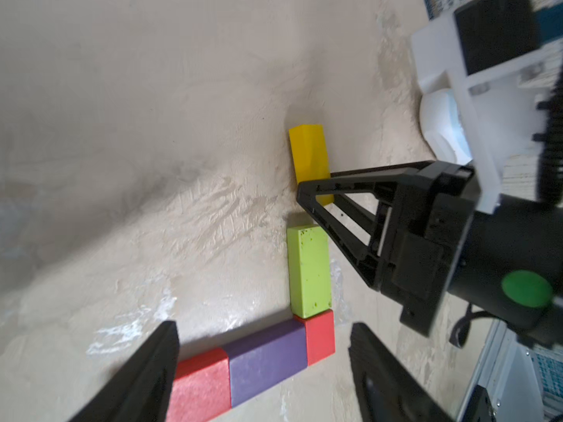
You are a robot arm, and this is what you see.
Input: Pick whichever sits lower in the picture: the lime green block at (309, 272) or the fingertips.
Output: In the picture, the fingertips appear lower than the lime green block at (309, 272).
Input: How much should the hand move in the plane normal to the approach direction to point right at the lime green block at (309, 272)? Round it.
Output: It's 0.03 meters to the right and 0.05 meters down.
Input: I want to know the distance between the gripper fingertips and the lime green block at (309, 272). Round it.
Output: Looks like 0.10 meters.
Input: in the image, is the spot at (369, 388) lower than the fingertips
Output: Yes.
